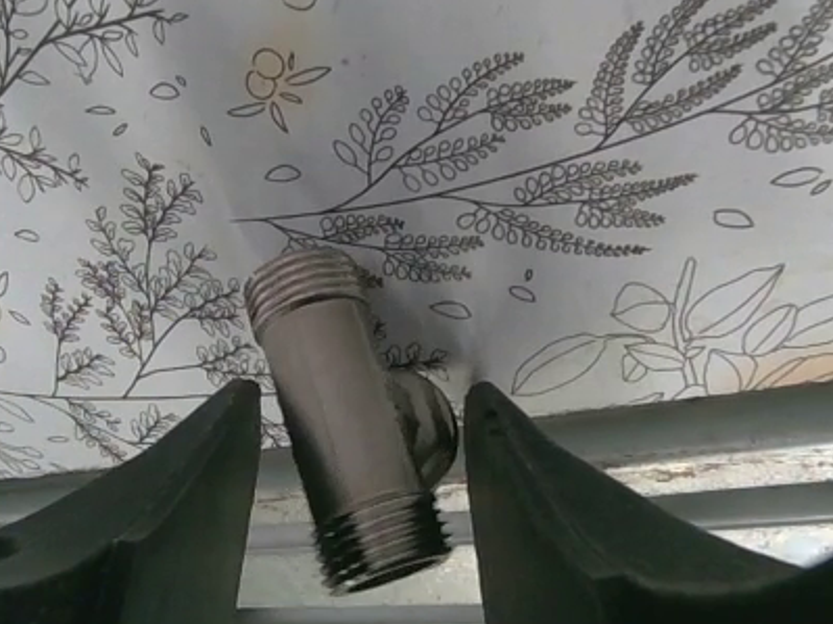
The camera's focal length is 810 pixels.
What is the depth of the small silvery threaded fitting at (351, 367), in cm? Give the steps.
Real size ≈ 5.4 cm
Endpoints: (317, 249), (410, 572)
Apparent size = √((410 - 317)² + (572 - 249)²) = 336 px
Depth = focal length · real size / apparent size = 810 · 5.4 / 336 = 13.0 cm
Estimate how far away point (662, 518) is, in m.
0.09
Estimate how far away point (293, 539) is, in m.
0.19
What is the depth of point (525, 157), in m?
0.12
